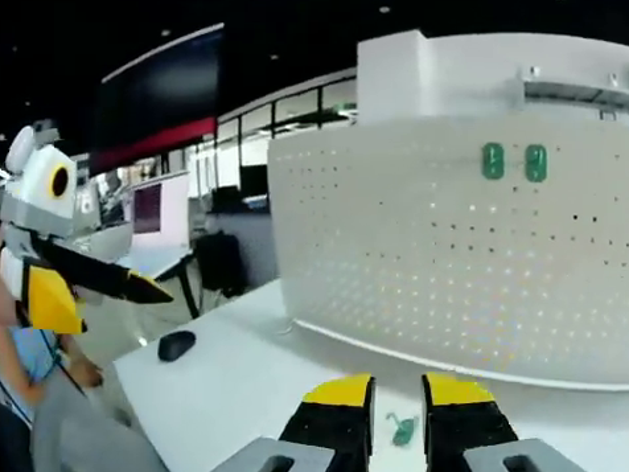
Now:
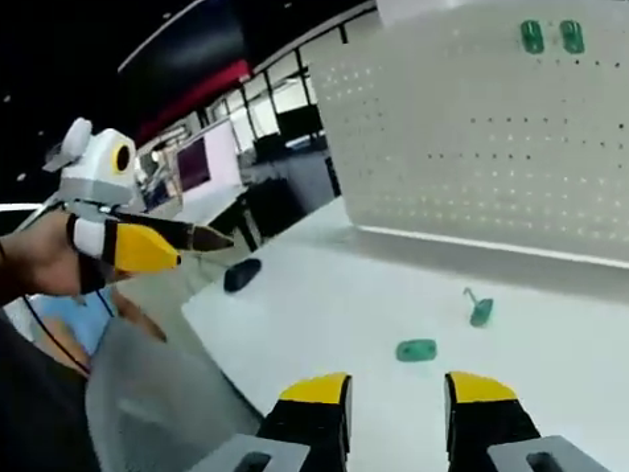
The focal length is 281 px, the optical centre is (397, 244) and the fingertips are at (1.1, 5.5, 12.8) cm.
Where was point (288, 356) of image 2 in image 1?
[215, 445]
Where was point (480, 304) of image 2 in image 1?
[403, 424]
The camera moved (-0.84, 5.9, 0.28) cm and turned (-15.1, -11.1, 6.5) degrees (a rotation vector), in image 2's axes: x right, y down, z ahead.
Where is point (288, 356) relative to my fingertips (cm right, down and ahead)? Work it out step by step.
In image 1: (215, 445)
Lens distortion: too large to triangulate
Depth: about 32.0 cm
Right of the camera: about -13.9 cm
Down from the camera: about 14.4 cm
From the fingertips = (right, down, depth) - fingertips = (-13.9, 14.4, 32.0) - (1.1, 5.5, 12.8) = (-15.0, 8.9, 19.2) cm
Between the fingers? no
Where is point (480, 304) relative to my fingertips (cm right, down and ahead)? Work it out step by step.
In image 1: (403, 424)
Lens distortion: too large to triangulate
Depth: about 32.7 cm
Right of the camera: about 10.1 cm
Down from the camera: about 7.4 cm
From the fingertips = (right, down, depth) - fingertips = (10.1, 7.4, 32.7) - (1.1, 5.5, 12.8) = (9.0, 1.9, 19.9) cm
Between the fingers? no
